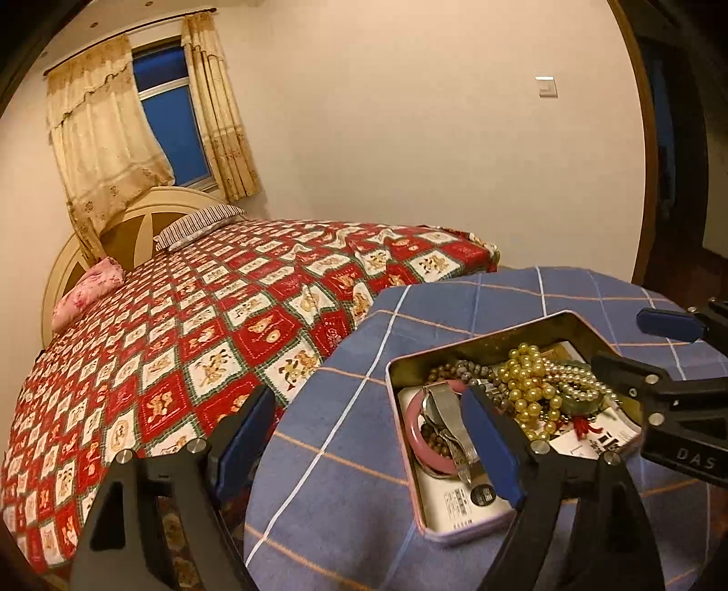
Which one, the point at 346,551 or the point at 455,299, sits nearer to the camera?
the point at 346,551

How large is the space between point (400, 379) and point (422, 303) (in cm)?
12.2

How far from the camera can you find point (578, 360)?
205mm

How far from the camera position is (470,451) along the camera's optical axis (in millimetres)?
147

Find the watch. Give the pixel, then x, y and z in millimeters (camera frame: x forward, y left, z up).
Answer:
[448,409], at (179, -56, -67)

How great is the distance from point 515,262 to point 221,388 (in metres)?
1.45

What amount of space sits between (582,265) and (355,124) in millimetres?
1551

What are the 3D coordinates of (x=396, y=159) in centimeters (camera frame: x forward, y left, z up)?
(147.4, -17.7, 90.9)

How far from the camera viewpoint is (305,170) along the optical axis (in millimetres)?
2105

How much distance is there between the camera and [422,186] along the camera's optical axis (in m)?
1.47

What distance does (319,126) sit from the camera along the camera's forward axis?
5.599 ft

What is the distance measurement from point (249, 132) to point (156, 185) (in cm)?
85.1

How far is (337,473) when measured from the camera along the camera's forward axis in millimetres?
190

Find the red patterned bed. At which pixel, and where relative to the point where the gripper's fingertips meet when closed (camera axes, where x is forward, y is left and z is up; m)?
[159,346], offset (0.288, 0.390, -0.027)

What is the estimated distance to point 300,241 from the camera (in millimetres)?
767

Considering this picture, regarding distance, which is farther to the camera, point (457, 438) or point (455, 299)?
point (455, 299)

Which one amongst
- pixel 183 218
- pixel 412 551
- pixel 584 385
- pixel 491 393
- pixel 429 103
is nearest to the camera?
pixel 412 551

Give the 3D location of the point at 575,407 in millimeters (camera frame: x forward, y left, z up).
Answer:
(166, -165, -74)

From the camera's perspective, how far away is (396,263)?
472 mm
